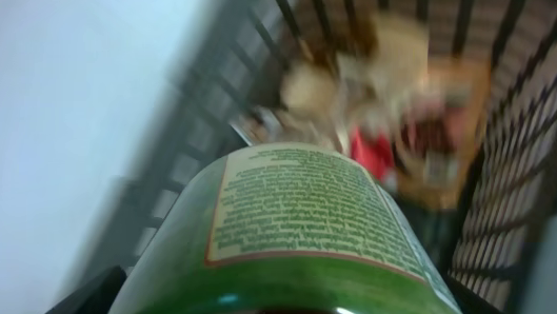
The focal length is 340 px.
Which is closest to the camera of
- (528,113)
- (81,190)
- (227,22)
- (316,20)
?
(528,113)

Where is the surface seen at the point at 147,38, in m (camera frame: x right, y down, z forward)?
(-0.166, -0.151, 0.442)

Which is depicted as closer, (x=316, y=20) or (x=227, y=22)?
(x=227, y=22)

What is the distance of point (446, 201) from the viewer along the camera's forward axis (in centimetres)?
39.3

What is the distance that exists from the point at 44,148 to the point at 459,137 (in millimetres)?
452

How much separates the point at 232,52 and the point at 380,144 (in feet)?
0.62

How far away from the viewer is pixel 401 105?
1.205ft

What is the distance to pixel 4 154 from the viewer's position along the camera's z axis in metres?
0.35

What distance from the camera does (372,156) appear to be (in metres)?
0.38

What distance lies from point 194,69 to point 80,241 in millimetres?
299

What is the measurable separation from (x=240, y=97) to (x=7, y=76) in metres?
0.22

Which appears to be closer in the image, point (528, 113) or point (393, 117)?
point (528, 113)

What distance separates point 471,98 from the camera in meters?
0.34

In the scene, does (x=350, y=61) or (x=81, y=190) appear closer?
(x=350, y=61)

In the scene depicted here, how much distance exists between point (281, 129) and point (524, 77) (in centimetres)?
24.2

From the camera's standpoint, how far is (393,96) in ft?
1.21

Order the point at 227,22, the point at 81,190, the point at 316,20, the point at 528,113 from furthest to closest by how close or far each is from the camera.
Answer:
1. the point at 81,190
2. the point at 316,20
3. the point at 227,22
4. the point at 528,113

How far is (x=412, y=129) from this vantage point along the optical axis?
1.219 feet

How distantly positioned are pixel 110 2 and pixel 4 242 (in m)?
0.29

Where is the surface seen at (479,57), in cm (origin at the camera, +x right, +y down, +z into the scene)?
(19.5, -9.6, 32.4)

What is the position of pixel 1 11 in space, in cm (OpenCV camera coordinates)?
(-24.9, -13.1, 31.5)

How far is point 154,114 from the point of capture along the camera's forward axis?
0.49 m

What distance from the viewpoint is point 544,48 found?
26.1 centimetres
